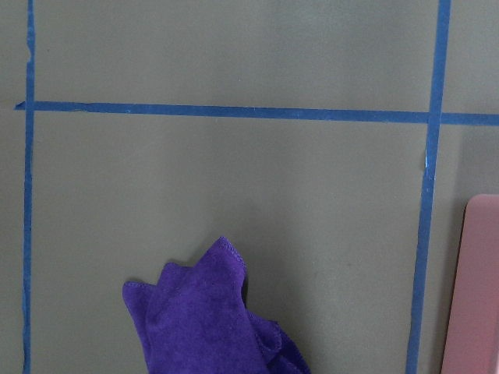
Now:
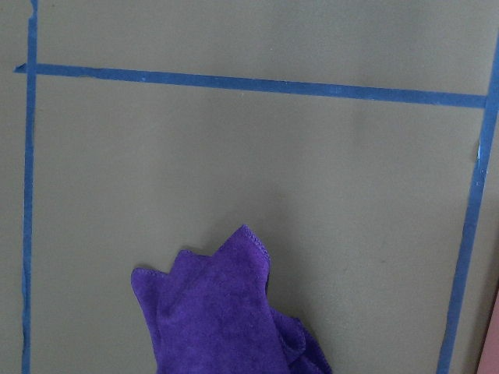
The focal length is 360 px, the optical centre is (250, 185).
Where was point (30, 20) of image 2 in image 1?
[28, 64]
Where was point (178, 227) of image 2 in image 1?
[164, 242]
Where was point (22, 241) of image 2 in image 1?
[22, 262]
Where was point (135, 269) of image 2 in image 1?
[125, 283]
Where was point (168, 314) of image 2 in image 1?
[155, 321]
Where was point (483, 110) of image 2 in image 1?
[426, 125]
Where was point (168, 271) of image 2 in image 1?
[155, 283]
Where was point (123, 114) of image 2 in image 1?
[112, 143]
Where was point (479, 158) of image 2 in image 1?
[426, 167]
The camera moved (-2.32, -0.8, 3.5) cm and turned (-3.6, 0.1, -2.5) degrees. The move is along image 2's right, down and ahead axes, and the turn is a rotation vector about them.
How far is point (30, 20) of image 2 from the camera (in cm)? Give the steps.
Same point in image 1: (28, 64)
Lens distortion: small
Without the rotation = (28, 64) rotated by (3.6, -0.1, 2.5) degrees = (28, 28)
Shift in y = 28 - 20 = 8 px, too small to triangulate
Depth by eye ≈ 33.1 cm
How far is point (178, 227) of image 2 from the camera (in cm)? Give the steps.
Same point in image 1: (164, 242)
Lens distortion: small
Without the rotation = (164, 242) rotated by (3.6, -0.1, 2.5) degrees = (162, 215)
Shift in x = 162 - 178 = -16 px
Pixels from centre = 162 - 250 = -88 px
Depth = (focal length * move right - pixels from centre * move ahead) / shift = (360 * (-2.32) - (-88) * 3.5) / (-16) = (-835.2 - (-308)) / (-16) = -527.2 / (-16) = 33.0 cm
